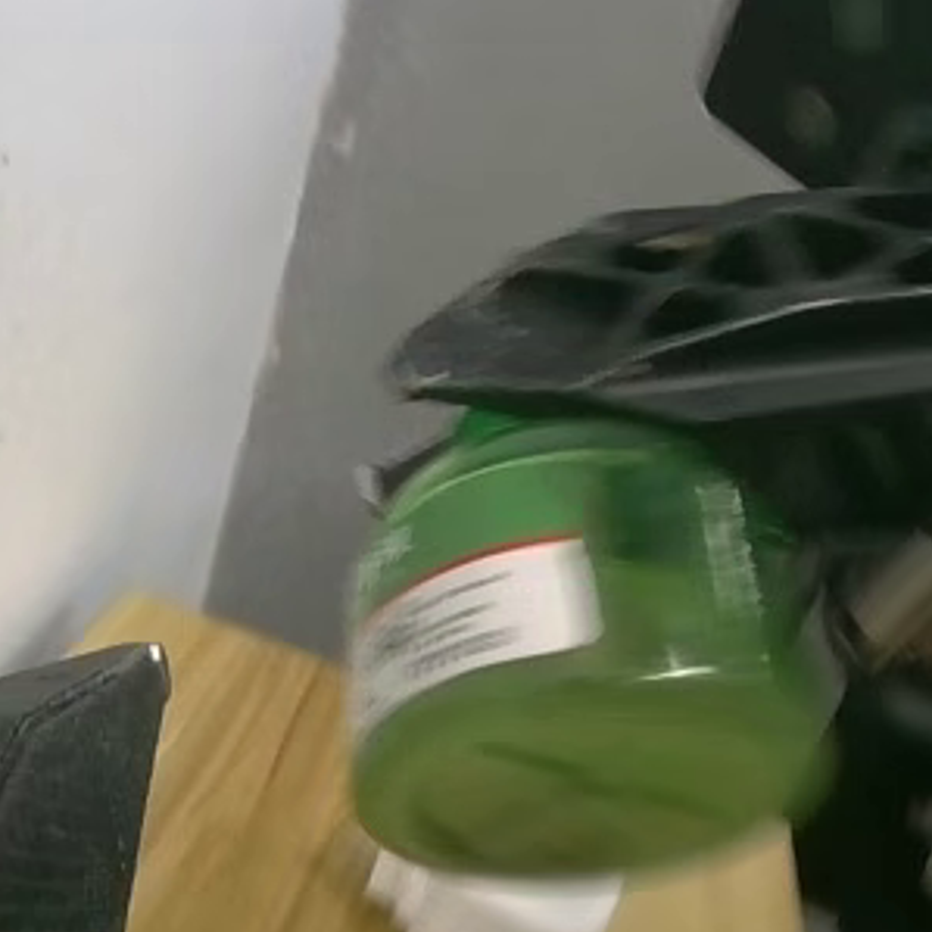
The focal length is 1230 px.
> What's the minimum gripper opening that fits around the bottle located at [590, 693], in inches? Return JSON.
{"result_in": 1.7}
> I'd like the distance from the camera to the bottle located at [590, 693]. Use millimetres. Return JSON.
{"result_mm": 112}
